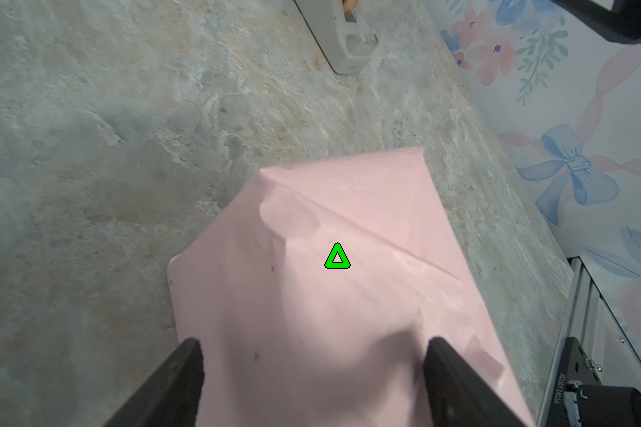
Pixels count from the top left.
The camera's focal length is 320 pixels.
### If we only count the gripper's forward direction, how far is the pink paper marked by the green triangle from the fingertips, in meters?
Looks like 0.01 m.

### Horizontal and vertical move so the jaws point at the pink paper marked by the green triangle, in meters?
0.01 m right and 0.03 m up, roughly.

